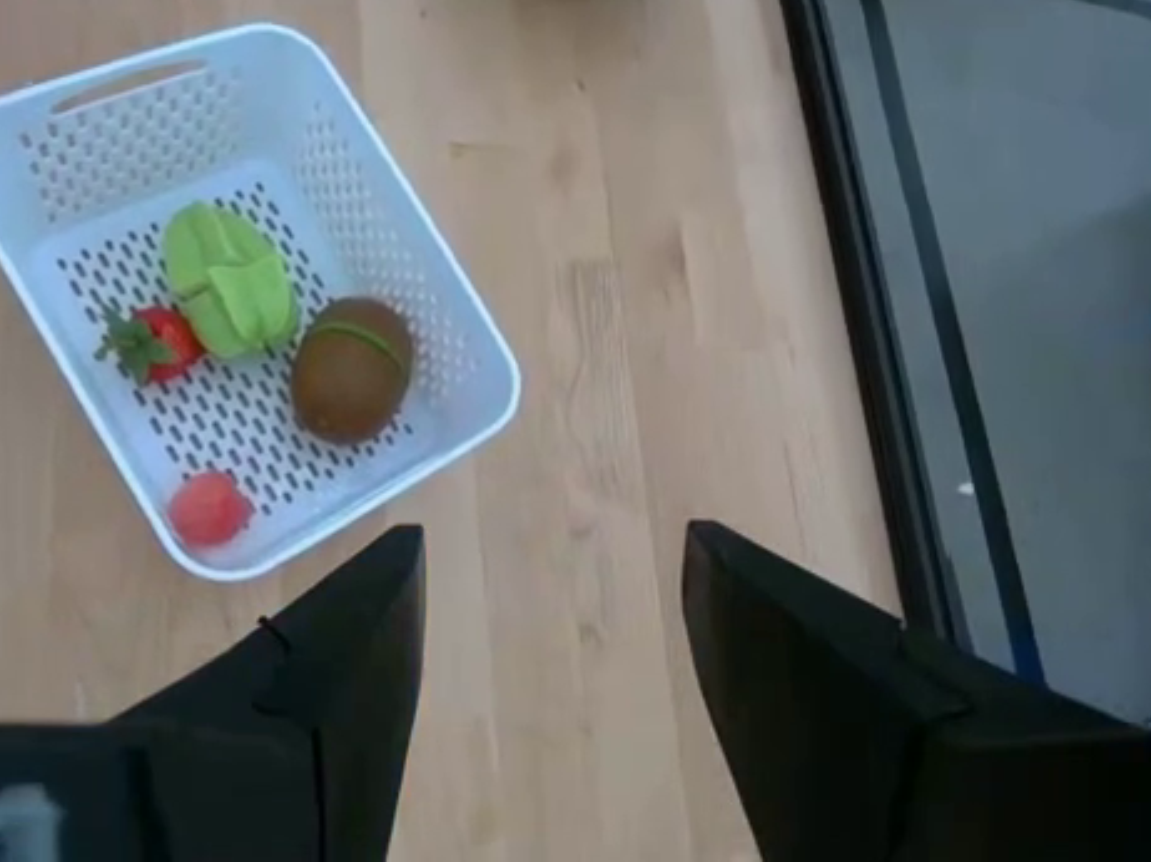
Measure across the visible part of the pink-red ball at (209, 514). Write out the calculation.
Real span: about 3.1 cm
Edges: (184, 481), (230, 540)
Span in pixels = sqrt((230 - 184)^2 + (540 - 481)^2) = 75 px
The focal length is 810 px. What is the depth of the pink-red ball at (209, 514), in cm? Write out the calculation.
Distance = focal length * real span / span in pixels = 810 * 3.1 / 75 = 33.5 cm
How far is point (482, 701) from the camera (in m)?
0.365
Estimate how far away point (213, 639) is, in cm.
33.6
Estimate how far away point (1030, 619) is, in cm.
163.1
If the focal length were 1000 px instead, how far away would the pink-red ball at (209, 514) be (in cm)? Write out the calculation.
Distance = focal length * real span / span in pixels = 1000 * 3.1 / 75 = 41.3 cm
